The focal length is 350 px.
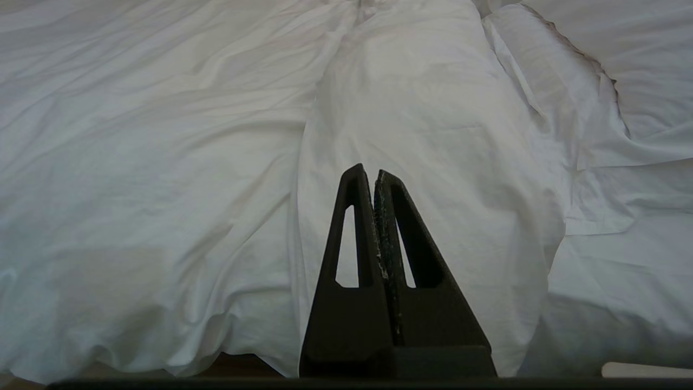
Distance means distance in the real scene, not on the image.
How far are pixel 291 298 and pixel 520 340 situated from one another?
263 millimetres

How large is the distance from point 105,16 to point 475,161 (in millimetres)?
1088

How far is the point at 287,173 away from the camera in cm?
45.2

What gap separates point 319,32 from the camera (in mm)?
825

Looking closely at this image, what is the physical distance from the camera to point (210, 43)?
31.54 inches

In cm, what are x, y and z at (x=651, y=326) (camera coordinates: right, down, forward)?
(37.0, 15.7, 41.7)

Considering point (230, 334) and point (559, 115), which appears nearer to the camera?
point (230, 334)

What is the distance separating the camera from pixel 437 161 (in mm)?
397

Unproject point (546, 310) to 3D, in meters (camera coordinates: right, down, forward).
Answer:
(0.248, 0.141, 0.429)

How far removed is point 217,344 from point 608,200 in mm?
543

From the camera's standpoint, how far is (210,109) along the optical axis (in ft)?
1.660

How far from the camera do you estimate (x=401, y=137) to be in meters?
0.412

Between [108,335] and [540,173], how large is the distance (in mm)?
504

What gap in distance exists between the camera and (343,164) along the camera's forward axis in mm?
402

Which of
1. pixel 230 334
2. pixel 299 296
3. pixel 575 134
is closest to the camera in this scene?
pixel 299 296

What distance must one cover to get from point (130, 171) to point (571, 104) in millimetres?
643

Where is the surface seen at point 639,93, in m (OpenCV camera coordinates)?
(0.390, -0.137, 0.457)

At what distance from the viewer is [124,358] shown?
397 mm

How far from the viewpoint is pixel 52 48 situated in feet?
2.509

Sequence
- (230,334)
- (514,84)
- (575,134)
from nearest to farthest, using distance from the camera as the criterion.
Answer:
(230,334), (575,134), (514,84)

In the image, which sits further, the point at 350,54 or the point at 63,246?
the point at 350,54

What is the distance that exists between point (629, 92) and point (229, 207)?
0.554 meters

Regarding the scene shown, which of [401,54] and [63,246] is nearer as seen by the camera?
[63,246]
